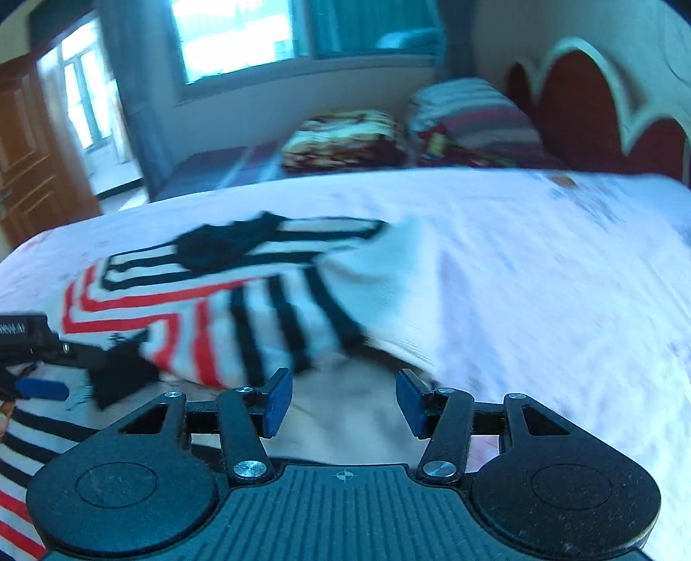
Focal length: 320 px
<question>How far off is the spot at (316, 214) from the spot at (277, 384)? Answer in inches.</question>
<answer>Approx. 13.0 inches</answer>
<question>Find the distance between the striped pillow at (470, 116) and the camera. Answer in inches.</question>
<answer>Approx. 42.1 inches</answer>
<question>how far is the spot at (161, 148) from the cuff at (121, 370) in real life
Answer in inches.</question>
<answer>Approx. 77.4 inches</answer>
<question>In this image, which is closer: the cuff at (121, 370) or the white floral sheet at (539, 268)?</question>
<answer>The cuff</answer>
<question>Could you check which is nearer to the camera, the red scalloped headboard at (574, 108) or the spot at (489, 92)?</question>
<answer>The red scalloped headboard at (574, 108)</answer>
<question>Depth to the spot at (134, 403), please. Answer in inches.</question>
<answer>Approx. 8.5 inches</answer>
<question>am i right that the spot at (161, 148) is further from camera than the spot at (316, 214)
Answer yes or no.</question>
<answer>Yes</answer>
